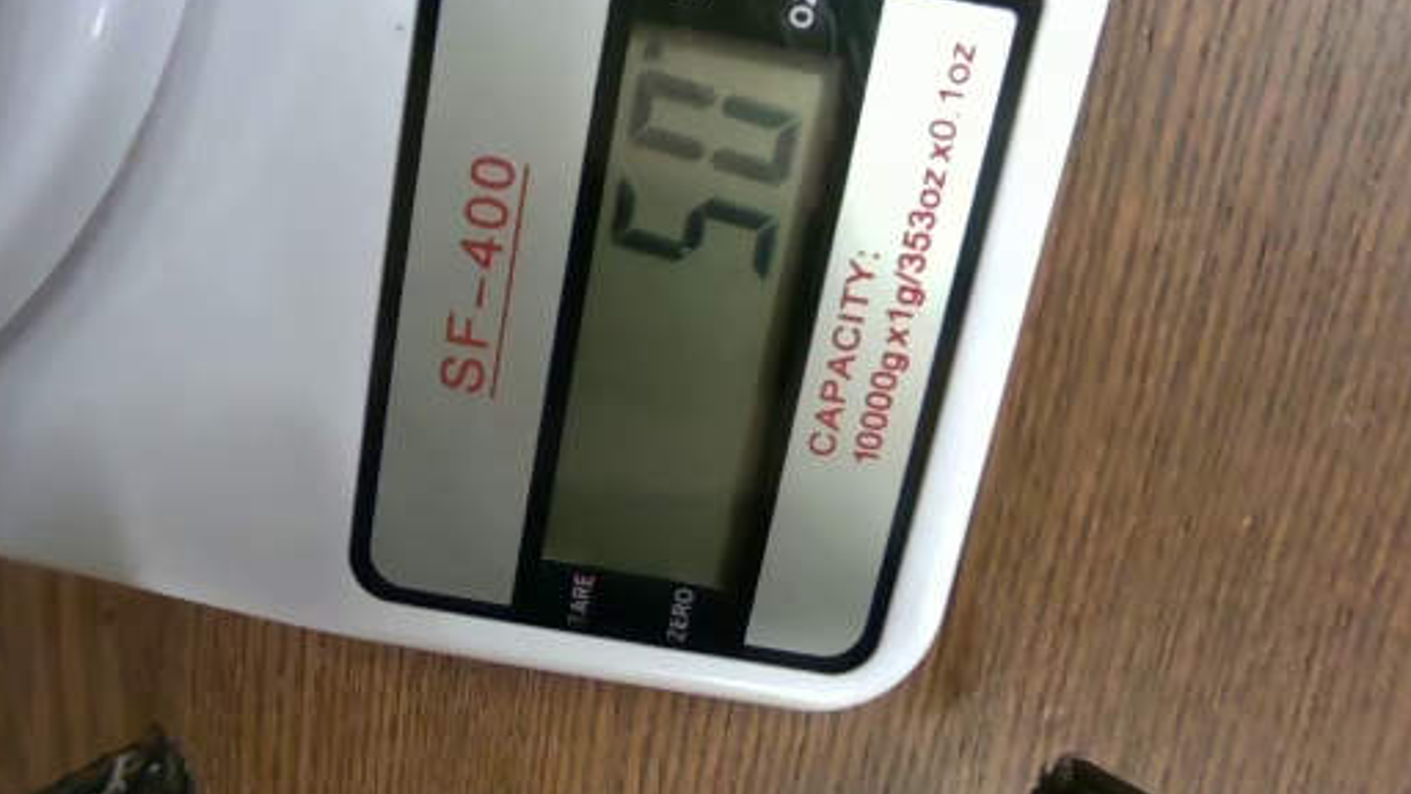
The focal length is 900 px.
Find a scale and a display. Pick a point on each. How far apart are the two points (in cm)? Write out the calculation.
Scale: at (629, 387), depth ≈ 8.9 cm
Display: at (726, 100), depth ≈ 8.3 cm
Gap in the image plane ≈ 2.8 cm
Depth gap = 8.9 - 8.3 = 0.6 cm
Straight-line distance = sqrt(gap in the image plane^2 + depth gap^2) = sqrt(2.8^2 + 0.6^2) = 2.9 cm
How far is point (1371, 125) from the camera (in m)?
0.093
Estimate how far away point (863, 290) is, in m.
0.087
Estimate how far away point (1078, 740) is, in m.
0.109
